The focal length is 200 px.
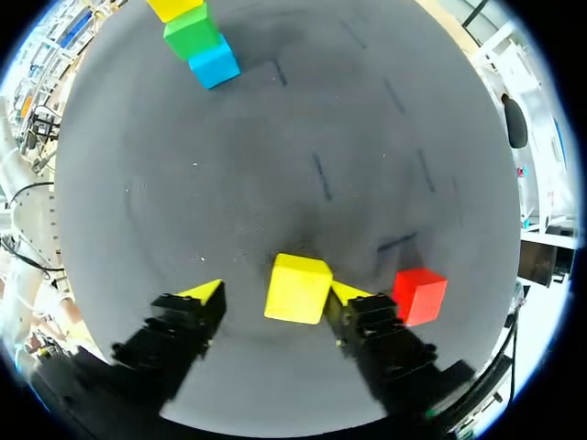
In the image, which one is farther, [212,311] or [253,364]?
[253,364]

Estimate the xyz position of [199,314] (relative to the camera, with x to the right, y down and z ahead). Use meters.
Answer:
(-0.032, 0.040, 0.064)

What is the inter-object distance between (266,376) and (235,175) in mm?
173

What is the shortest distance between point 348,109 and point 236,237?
4.66 inches

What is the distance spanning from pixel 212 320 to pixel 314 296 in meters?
0.05

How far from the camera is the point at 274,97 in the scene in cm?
12.0

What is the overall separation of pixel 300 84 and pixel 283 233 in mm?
107

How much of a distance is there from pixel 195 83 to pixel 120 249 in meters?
0.16

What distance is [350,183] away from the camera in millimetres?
119

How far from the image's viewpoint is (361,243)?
0.12m

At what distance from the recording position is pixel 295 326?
0.12 m

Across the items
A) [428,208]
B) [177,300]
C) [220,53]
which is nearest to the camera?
[177,300]

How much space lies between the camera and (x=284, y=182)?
122 millimetres

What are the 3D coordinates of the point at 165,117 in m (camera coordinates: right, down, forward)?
(-0.095, -0.079, 0.126)

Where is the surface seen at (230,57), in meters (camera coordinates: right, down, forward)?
(-0.034, -0.107, 0.098)

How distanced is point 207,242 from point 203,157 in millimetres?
60

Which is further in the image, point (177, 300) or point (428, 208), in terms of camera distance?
point (428, 208)

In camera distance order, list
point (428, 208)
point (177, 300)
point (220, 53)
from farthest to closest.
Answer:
point (428, 208) > point (220, 53) > point (177, 300)

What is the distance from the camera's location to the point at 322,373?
12.5 cm

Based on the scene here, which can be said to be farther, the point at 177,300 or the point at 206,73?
the point at 206,73

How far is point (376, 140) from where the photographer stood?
117mm

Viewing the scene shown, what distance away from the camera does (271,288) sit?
88 mm

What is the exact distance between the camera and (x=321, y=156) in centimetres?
12.0
